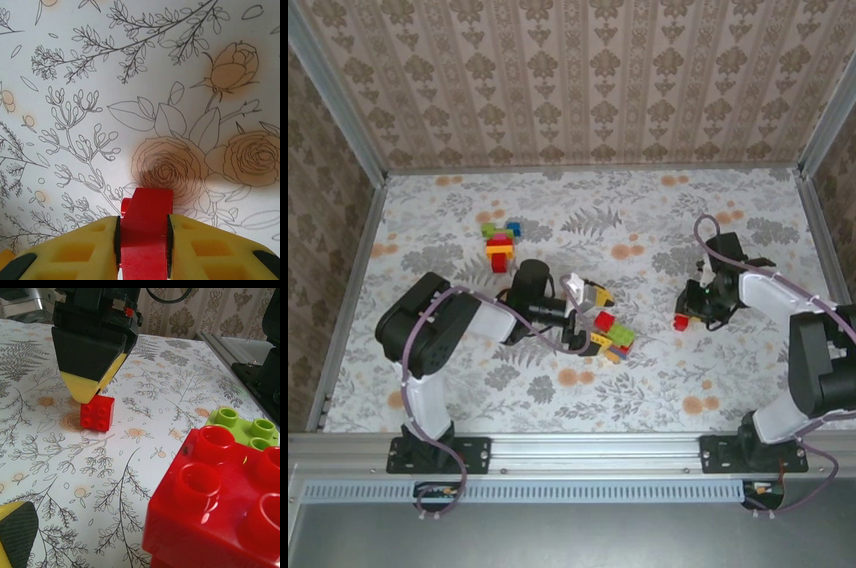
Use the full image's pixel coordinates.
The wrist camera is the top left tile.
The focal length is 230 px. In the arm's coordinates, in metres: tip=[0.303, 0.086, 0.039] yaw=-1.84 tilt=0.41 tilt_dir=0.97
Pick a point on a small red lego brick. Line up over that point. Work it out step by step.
Small red lego brick: at (147, 210)
Going straight down, the gripper lands at: (143, 226)
Gap right in the picture ≈ -0.001 m
Gap up in the picture ≈ 0.003 m
Picture right, in the arm's axes = (cos(yaw), sin(yaw)) = (cos(-1.84), sin(-1.84)) = (-0.266, -0.964)
Picture up, in the arm's axes = (-sin(yaw), cos(yaw)) = (0.964, -0.266)
Move = gap right · picture right + gap up · picture up = -0.001 · (-0.266, -0.964) + 0.003 · (0.964, -0.266) = (0.003, 0.000) m
Goal = tip + move = (0.303, 0.086) + (0.003, 0.000) = (0.306, 0.086) m
Length of the move = √(0.003² + 0.000²) = 0.003 m
Lined up before the move (within 0.02 m)? 0.003 < 0.02, so yes
